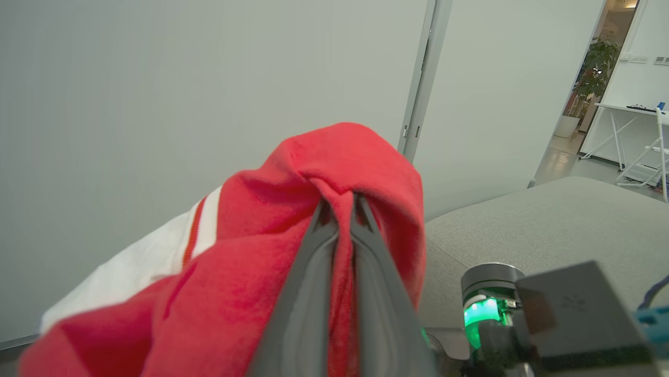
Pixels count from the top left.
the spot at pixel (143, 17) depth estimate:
377 mm.
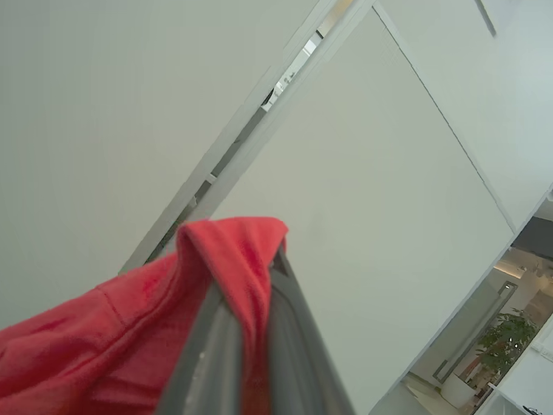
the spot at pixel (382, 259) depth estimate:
895 mm.
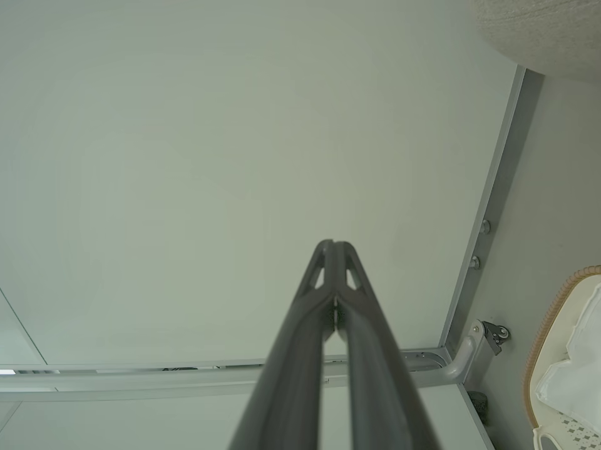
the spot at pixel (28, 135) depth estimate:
613 mm.
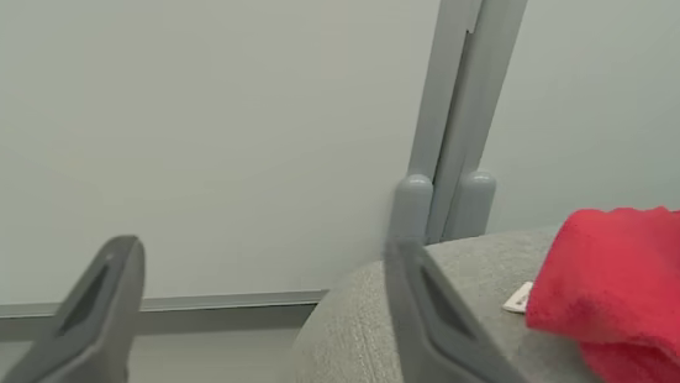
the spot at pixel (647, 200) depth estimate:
742 mm.
